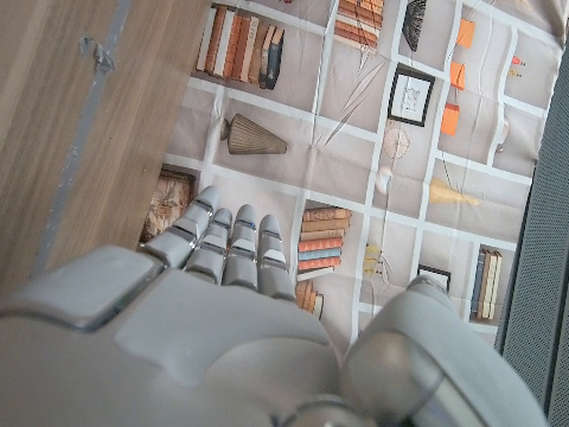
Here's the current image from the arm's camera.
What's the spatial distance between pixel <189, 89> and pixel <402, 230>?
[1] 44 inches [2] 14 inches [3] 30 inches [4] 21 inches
4
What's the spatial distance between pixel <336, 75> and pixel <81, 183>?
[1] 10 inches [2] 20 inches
2
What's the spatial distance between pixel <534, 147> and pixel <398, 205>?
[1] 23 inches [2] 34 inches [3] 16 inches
3
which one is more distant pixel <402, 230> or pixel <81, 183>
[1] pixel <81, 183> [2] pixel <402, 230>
2
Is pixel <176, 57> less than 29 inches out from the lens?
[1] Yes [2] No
1
